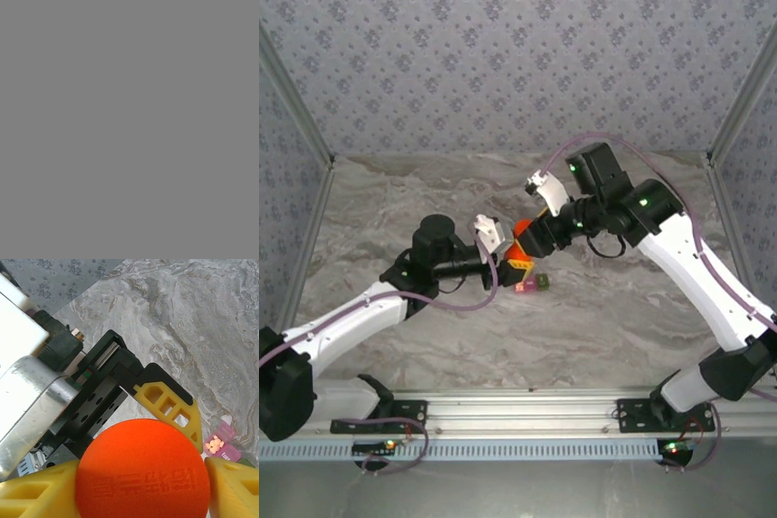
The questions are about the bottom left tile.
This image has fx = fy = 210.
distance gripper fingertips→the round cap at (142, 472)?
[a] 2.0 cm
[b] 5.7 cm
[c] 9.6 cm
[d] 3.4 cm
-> a
